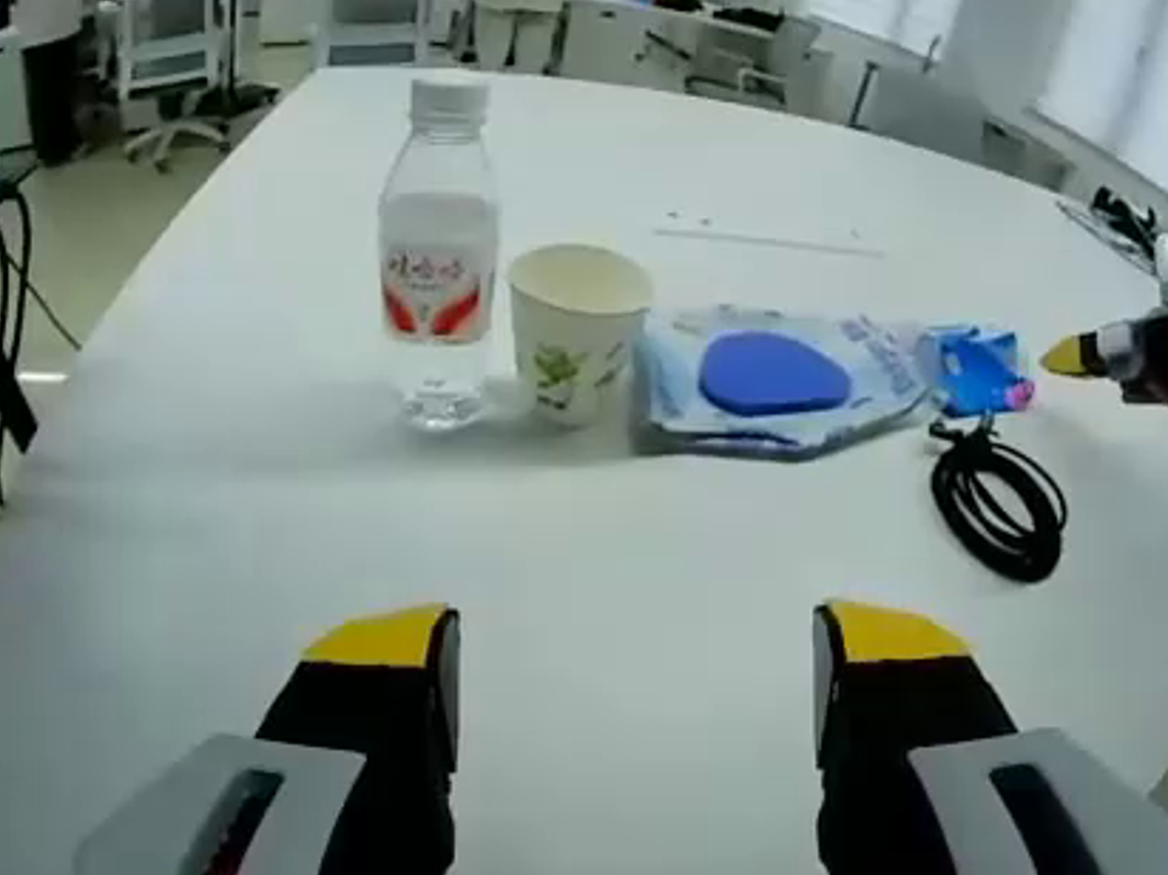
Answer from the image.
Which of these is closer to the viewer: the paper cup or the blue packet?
the paper cup
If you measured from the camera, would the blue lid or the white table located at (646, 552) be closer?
the white table
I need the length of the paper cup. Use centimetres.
9.9 cm
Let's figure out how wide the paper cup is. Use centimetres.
6.1 cm
